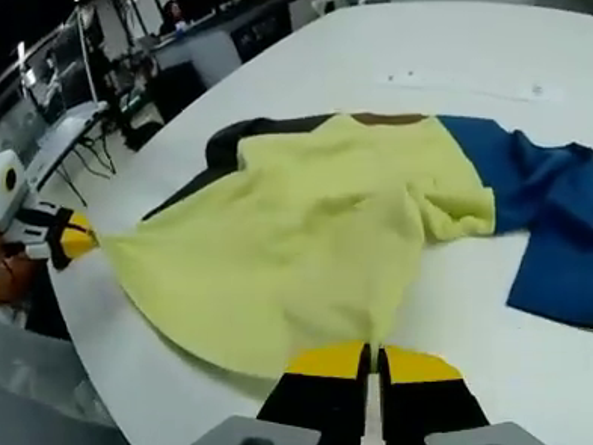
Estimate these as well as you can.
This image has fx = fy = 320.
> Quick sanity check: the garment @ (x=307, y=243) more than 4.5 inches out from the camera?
yes
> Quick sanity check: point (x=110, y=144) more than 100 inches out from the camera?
yes
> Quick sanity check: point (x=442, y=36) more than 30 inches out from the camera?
no
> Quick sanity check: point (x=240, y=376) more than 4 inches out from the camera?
yes
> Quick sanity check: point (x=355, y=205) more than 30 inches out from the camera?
no
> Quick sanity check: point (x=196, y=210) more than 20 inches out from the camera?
no
